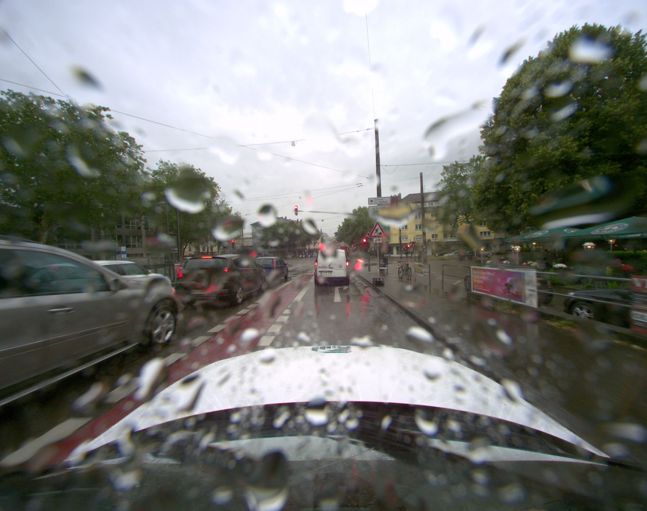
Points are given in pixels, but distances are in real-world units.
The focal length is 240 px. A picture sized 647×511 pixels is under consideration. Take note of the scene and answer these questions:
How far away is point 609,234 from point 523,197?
25.8 ft

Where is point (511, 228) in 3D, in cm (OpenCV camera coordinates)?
(1643, -223, 2168)

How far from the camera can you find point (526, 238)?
16225 mm

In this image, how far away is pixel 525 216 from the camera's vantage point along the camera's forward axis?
18.6 m

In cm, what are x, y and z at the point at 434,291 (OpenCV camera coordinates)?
(388, 136, 883)

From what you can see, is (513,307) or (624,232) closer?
(513,307)

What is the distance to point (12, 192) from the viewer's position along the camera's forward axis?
27903mm

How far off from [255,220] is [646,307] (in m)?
23.1

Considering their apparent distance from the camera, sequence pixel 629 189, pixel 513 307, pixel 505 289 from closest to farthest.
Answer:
pixel 513 307 < pixel 505 289 < pixel 629 189

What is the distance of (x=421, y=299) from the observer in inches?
293

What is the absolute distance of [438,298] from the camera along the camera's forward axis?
760 cm

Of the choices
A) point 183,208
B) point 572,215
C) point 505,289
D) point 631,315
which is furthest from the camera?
point 183,208

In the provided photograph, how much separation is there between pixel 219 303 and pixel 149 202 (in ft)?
151

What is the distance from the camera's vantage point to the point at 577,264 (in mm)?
14870

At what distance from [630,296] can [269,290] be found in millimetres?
12113

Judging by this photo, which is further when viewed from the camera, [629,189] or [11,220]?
[11,220]

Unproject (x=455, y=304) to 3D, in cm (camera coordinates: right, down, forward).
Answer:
(352, 137, 666)

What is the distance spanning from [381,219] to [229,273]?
14095mm

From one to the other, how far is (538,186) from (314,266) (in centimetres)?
1787

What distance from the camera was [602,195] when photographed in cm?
1596

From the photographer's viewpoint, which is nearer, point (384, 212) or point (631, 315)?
point (631, 315)

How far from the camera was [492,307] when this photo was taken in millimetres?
6247

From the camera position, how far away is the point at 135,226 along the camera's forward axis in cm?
5329
